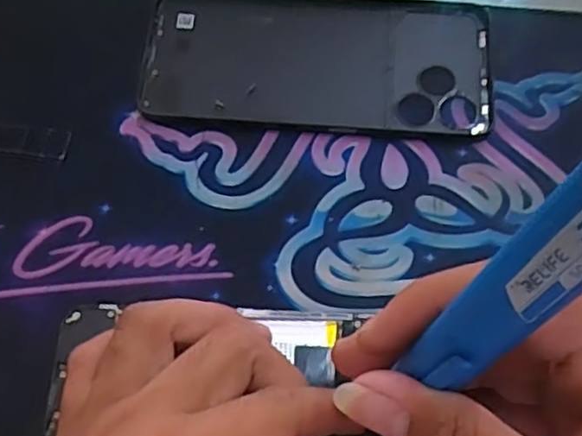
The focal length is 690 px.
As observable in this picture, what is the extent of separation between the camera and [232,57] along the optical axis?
33.9cm

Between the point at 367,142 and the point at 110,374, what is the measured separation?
159mm

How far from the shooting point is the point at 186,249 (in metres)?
0.301

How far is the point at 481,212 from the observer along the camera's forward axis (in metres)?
0.307

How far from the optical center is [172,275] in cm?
29.6

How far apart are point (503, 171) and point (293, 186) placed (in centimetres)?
9.6

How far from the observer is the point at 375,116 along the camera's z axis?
0.332 m

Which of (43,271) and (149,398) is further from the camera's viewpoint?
(43,271)

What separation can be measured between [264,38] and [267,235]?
10.3 centimetres

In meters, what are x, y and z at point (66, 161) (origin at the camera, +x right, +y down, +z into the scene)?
(-0.103, -0.026, 0.318)

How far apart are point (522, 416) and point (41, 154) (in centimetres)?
23.4

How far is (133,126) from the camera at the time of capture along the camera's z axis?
325 millimetres

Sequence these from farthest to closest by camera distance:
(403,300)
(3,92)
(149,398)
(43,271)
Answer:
(3,92) → (43,271) → (149,398) → (403,300)

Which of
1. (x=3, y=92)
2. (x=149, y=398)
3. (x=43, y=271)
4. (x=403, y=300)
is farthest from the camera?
(x=3, y=92)

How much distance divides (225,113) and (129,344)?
13.4 centimetres

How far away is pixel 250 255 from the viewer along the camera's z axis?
0.301 meters

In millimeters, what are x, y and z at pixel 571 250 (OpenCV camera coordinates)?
(53, 6, 128)

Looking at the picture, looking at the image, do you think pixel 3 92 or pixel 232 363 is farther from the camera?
pixel 3 92

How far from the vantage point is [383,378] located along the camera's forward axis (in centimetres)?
18.9

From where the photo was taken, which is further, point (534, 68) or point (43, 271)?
point (534, 68)

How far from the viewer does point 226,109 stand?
1.082 ft

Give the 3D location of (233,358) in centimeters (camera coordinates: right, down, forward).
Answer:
(-2.0, 4.8, 23.4)

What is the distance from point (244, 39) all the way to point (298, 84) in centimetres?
3.5
